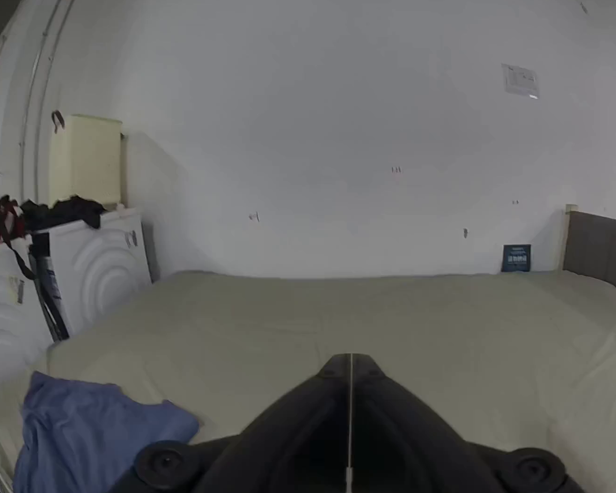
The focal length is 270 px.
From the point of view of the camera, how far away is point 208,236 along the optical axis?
128.0cm

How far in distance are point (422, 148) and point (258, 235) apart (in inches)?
32.98

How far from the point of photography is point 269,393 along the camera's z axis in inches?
18.53

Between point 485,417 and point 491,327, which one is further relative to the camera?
point 491,327

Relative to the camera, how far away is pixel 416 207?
108.3 centimetres

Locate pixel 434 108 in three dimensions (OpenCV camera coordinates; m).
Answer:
(0.535, -0.618, 0.973)

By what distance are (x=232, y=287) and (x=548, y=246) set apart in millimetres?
1562

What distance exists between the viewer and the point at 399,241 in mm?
1127

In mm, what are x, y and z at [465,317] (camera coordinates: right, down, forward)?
(464, 216, 676)

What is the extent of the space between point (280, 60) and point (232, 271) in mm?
1037

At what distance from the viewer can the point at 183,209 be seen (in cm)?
127.4

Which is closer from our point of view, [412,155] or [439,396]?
[439,396]

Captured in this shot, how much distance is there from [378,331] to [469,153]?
0.897 metres

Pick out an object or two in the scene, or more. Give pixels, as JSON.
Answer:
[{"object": "shirt", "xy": [91, 436]}]

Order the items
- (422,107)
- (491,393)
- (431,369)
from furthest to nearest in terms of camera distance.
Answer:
(422,107)
(431,369)
(491,393)

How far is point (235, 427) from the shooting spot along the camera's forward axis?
1.266 feet

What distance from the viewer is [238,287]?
41.61 inches

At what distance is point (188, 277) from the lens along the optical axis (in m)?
1.184
